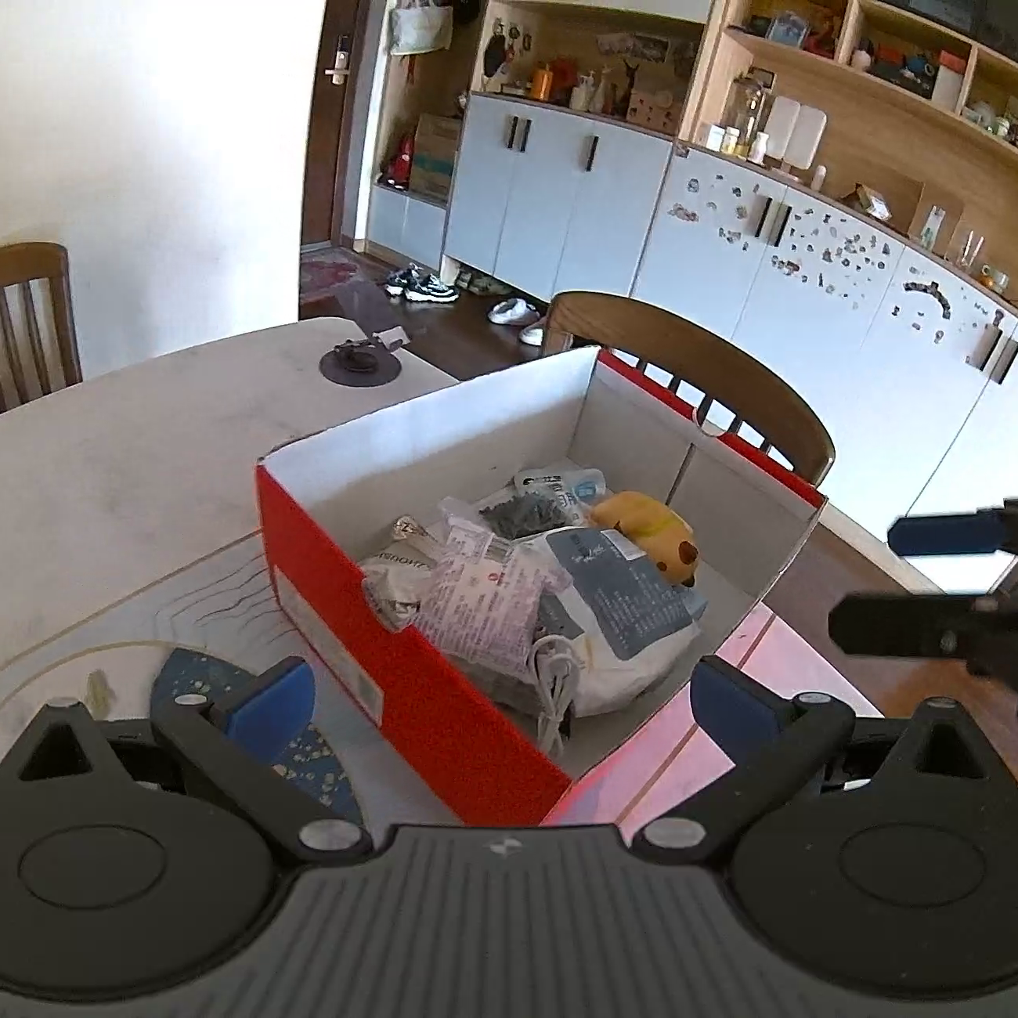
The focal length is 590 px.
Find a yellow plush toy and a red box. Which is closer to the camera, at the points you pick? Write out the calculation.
Yellow plush toy: pixel (633, 514), depth ~ 36.0 cm
Red box: pixel (333, 492), depth ~ 31.5 cm
Compare the depths: 31.5 < 36.0
Answer: red box
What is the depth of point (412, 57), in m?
2.190
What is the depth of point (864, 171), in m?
1.410
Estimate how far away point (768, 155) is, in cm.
159.6
